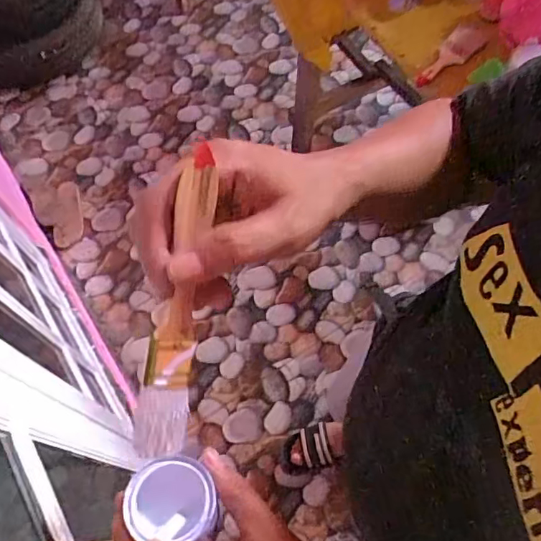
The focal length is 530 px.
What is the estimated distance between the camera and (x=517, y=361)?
0.300 m

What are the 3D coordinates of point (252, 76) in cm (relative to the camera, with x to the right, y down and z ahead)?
(-7.1, -75.4, 206.3)

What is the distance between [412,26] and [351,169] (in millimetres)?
942

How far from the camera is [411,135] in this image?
416 mm

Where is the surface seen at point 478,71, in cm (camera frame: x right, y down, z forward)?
(40.8, -39.1, 104.3)

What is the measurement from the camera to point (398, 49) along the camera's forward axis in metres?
1.082

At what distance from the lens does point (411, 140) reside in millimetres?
410

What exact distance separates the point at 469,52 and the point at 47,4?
1853 mm

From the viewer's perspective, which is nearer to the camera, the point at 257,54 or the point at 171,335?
the point at 171,335

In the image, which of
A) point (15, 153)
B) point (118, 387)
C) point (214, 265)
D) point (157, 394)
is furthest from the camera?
point (15, 153)

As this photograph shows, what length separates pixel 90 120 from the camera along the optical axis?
1.993 m

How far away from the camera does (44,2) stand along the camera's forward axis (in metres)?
2.173

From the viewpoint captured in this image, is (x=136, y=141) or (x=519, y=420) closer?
(x=519, y=420)

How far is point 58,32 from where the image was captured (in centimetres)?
222.8

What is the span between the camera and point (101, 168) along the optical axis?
1873mm

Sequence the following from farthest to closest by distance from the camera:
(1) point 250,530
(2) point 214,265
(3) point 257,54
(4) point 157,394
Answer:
(3) point 257,54 → (1) point 250,530 → (4) point 157,394 → (2) point 214,265

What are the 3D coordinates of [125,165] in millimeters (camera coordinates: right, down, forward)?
(-514, -374, 1889)

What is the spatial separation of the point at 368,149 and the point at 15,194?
160.2cm

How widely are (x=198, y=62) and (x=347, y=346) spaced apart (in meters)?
1.260

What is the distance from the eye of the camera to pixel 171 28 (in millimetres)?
2151

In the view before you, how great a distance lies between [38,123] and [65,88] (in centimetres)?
19.9

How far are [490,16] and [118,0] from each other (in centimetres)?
177.5

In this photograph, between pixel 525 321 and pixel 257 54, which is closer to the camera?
pixel 525 321
